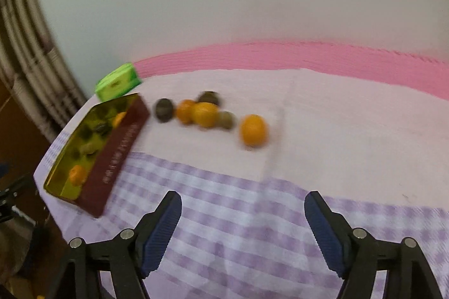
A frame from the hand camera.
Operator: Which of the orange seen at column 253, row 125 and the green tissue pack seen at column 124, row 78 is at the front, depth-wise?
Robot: The orange sits closer.
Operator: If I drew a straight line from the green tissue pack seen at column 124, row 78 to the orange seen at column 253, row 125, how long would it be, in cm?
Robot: The distance is about 42.3 cm.
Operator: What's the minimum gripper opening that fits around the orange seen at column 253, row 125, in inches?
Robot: It's about 1.3 in across.
